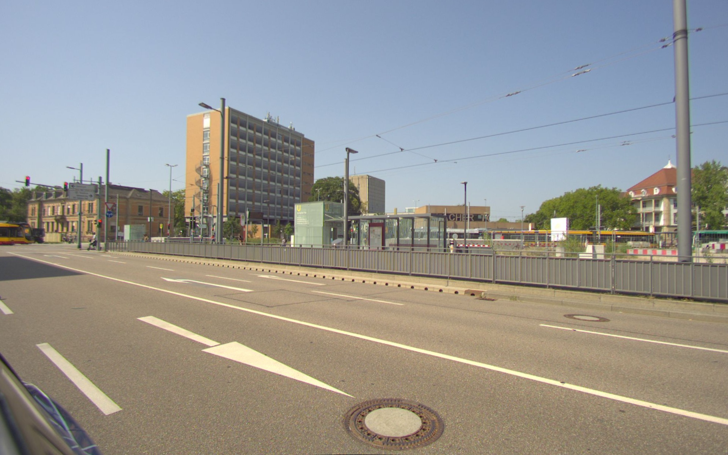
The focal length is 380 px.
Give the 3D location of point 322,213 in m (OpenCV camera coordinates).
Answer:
(-3.04, -1.06, 31.74)

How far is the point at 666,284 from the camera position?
27.1 ft

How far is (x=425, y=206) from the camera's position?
239 ft

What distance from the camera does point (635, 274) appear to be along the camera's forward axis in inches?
340

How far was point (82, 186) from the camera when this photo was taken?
35.6m

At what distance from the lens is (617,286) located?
28.8ft

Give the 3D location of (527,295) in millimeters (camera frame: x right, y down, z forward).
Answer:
(4411, 1739, 9831)

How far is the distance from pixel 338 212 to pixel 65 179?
83.0ft

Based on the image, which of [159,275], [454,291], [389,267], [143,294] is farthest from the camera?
[159,275]

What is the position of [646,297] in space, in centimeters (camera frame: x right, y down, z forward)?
(638, 154, 838)

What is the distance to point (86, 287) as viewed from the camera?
33.8 feet

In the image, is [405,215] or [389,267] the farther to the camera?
[405,215]

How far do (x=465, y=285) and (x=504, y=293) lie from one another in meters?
1.26

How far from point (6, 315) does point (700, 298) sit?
13831 millimetres

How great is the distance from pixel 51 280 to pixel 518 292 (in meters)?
14.3

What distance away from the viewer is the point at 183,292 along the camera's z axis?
9.56 m

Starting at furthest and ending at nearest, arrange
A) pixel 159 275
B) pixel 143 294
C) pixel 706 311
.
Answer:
pixel 159 275 > pixel 143 294 > pixel 706 311

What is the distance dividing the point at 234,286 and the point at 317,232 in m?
20.7

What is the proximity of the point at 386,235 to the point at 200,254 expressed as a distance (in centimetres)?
1213

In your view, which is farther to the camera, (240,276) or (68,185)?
(68,185)

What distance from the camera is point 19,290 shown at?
10.1m

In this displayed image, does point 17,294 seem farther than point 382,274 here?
No

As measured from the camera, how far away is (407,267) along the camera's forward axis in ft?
41.6
